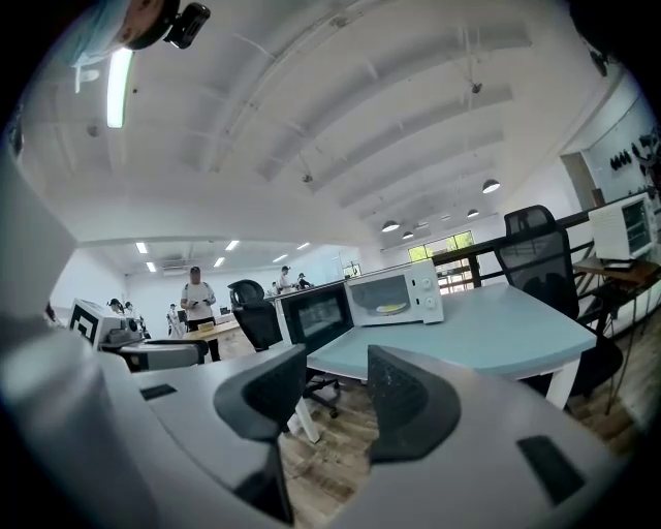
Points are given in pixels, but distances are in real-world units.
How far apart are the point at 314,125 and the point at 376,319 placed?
3.187 meters

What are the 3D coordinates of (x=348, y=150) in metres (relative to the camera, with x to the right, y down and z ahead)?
(0.352, -2.597, 2.983)

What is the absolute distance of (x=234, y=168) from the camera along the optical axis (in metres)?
2.468

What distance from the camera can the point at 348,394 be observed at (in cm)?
119.0

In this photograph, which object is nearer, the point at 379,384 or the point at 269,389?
the point at 269,389

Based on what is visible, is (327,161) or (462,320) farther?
(327,161)

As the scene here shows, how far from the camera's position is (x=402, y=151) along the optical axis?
309.0cm

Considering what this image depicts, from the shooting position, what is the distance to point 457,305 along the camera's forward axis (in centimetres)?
65.9

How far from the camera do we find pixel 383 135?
2.712m

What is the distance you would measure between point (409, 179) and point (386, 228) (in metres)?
1.656

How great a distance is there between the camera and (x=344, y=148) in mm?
2897

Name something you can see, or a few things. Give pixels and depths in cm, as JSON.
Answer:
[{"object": "microwave", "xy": [398, 292], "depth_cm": 67.3}]

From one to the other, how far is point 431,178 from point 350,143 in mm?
2824

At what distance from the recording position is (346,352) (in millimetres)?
534

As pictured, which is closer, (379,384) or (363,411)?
(379,384)

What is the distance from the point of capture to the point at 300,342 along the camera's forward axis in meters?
0.545

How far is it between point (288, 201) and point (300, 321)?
12.209 feet

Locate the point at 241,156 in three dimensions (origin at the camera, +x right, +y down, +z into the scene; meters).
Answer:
(-1.676, -2.031, 2.266)
